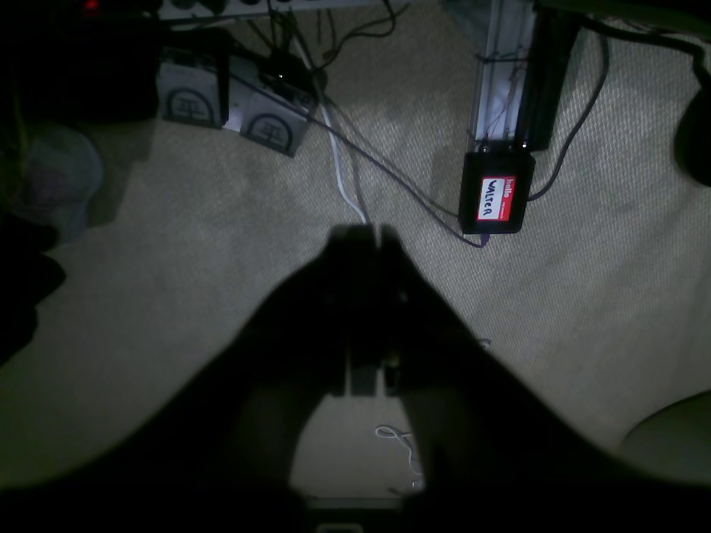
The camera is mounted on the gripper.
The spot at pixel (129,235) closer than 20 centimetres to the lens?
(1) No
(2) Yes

1

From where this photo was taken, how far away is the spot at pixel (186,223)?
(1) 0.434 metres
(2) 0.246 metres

1

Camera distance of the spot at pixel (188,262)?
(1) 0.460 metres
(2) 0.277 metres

1

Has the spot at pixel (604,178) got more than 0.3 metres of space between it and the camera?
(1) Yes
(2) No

1

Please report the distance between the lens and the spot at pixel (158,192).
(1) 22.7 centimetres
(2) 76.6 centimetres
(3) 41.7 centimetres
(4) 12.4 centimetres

3

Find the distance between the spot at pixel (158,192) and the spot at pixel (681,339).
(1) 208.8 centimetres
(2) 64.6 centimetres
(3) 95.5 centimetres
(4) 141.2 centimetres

2

